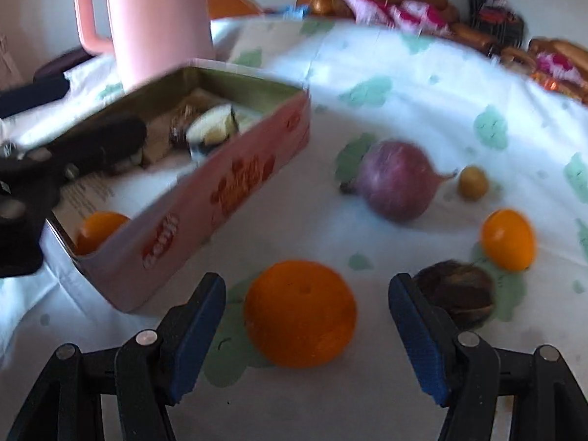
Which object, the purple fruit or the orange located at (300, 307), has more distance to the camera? The purple fruit
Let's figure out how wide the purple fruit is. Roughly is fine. 5cm
